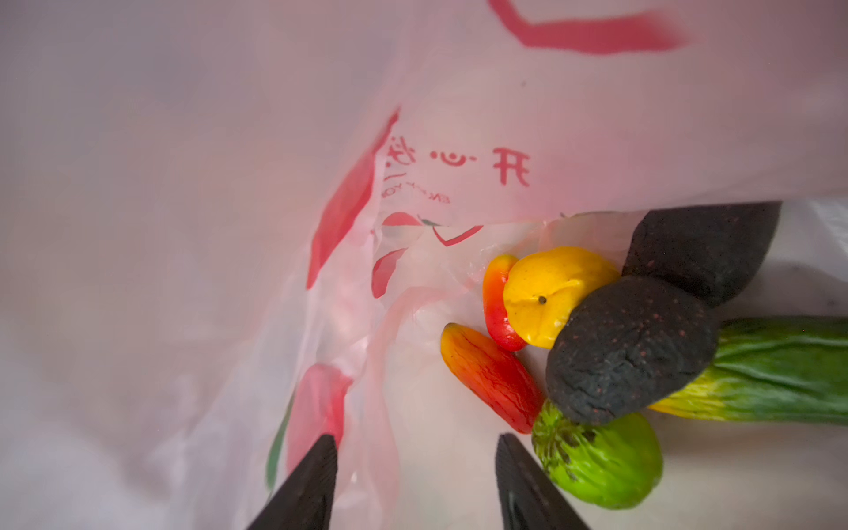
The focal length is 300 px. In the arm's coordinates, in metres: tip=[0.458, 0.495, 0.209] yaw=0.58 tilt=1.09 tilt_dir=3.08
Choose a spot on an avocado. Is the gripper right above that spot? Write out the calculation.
Avocado: at (637, 341)
Spot straight below the gripper: (591, 394)
Offset right in the picture ≈ 0.020 m
Offset up in the picture ≈ 0.027 m
Picture right, in the arm's axes = (cos(yaw), sin(yaw)) = (cos(0.58), sin(0.58)) = (0.836, 0.548)
Picture up, in the arm's axes = (-sin(yaw), cos(yaw)) = (-0.548, 0.836)
Move = offset right × picture right + offset up × picture up = 0.020 × (0.836, 0.548) + 0.027 × (-0.548, 0.836) = (0.002, 0.034) m
Target = tip + move = (0.458, 0.495) + (0.002, 0.034) = (0.460, 0.529) m
Distance to move = √(0.002² + 0.034²) = 0.034 m
Lined up (within 0.02 m)? 0.034 ≥ 0.02, so no
